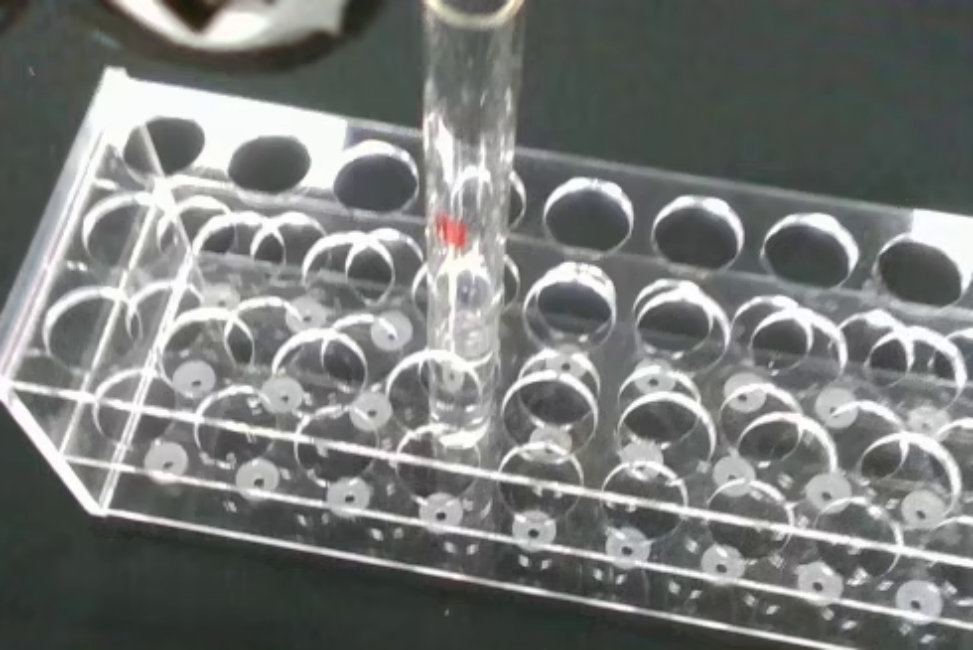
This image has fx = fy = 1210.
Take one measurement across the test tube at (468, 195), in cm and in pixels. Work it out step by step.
Real size ≈ 1.5 cm
Edges: (427, 195), (507, 195)
Size in the image = 507 − 427 = 80 px
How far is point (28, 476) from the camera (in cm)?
31.6
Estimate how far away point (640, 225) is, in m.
0.273
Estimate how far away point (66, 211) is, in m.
0.260
